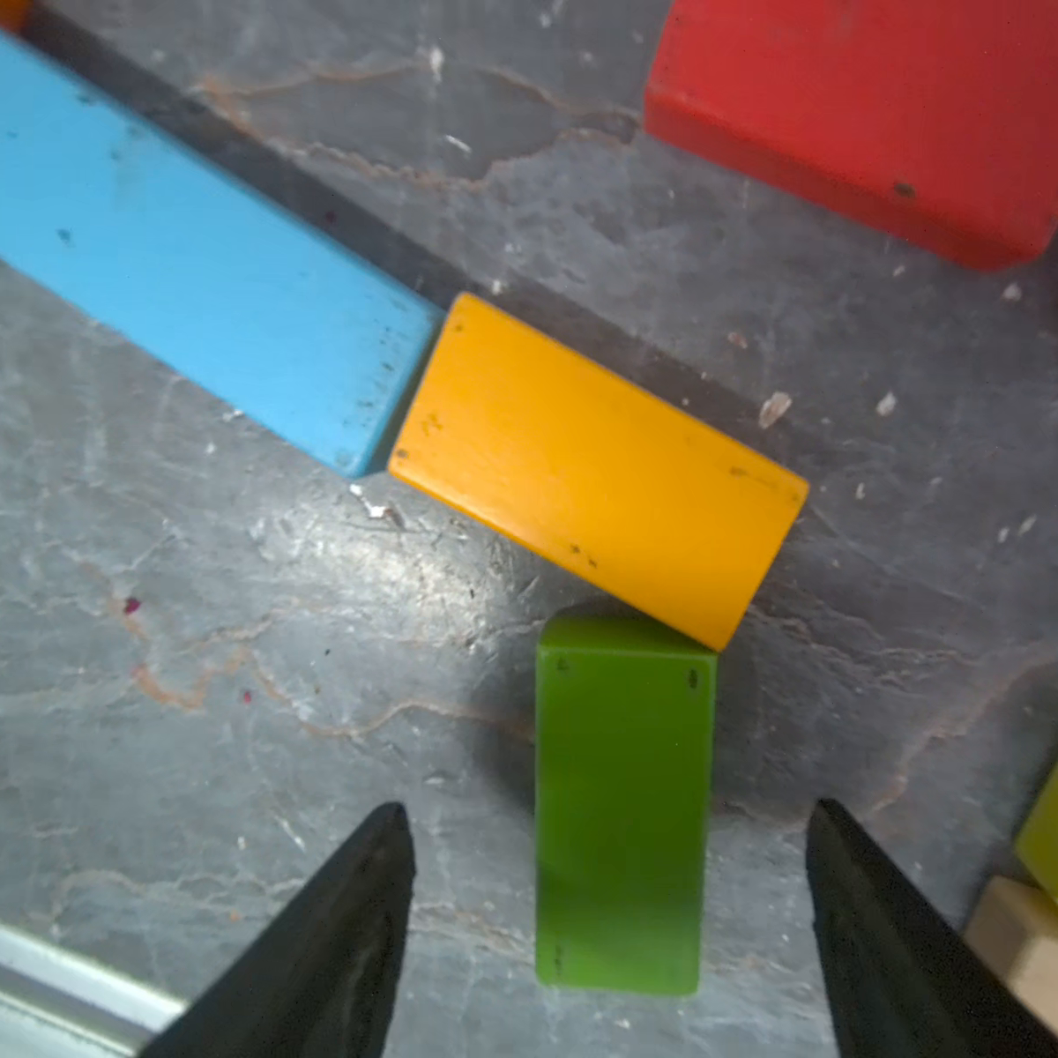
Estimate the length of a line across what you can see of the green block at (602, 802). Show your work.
Actual size ≈ 2.8 cm
Edges: (536, 799), (707, 808)
Size in pixels = √((707 - 536)² + (808 - 799)²) = 171 px
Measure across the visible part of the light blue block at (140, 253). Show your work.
Actual size ≈ 2.9 cm
Edges: (99, 320), (201, 158)
Size in pixels = √((201 - 99)² + (320 - 158)²) = 191 px
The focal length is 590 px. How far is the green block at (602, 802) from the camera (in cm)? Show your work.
Depth = focal length × actual size / size in pixels = 590 × 2.8 / 171 = 9.7 cm
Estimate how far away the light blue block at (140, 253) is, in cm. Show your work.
Depth = focal length × actual size / size in pixels = 590 × 2.9 / 191 = 9.0 cm
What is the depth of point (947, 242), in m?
0.092
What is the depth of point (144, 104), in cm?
10.2
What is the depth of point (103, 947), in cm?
13.0
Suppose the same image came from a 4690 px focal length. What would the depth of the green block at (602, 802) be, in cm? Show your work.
Depth = focal length × actual size / size in pixels = 4690 × 2.8 / 171 = 76.8 cm
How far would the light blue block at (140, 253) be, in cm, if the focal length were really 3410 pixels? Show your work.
Depth = focal length × actual size / size in pixels = 3410 × 2.9 / 191 = 51.8 cm
